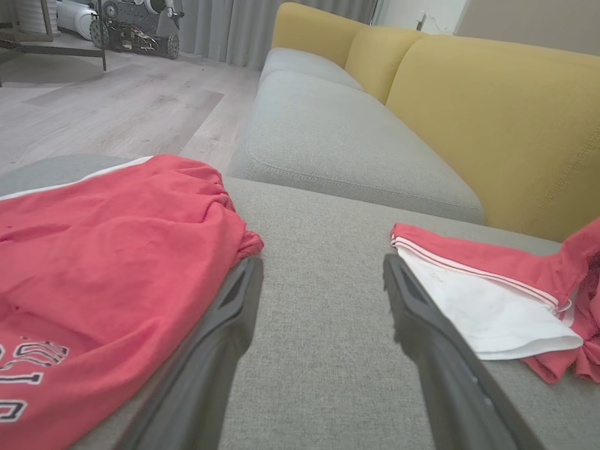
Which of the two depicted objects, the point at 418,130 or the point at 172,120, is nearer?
the point at 418,130

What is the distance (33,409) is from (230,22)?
375.7 cm

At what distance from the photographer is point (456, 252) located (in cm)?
32.0

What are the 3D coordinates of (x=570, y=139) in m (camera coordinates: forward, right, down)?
(0.537, 0.512, -0.164)

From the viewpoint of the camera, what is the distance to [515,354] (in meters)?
0.226

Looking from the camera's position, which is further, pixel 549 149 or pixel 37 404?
pixel 549 149

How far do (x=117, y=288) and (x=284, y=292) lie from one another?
11.3 cm

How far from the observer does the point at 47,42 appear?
2.330 m

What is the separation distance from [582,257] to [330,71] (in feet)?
5.891

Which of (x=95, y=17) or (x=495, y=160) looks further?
(x=95, y=17)

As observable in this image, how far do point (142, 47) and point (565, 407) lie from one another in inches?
133.11

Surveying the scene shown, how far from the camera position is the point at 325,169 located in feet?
1.934

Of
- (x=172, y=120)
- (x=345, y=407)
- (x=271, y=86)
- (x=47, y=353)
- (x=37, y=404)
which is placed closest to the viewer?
(x=37, y=404)

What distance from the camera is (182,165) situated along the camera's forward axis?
1.047ft

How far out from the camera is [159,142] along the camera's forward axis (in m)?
1.332

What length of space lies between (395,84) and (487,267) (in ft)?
4.448

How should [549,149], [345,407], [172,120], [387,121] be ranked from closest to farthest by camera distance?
1. [345,407]
2. [549,149]
3. [387,121]
4. [172,120]

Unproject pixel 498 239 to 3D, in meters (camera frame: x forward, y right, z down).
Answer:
(0.422, 0.289, 0.021)

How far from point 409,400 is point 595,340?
0.641 ft

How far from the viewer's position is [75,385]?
13.8 cm

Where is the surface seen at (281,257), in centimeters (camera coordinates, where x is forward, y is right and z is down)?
(27.9, -1.6, 2.9)

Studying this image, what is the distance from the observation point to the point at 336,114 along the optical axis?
0.866m

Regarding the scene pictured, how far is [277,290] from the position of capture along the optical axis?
0.244m
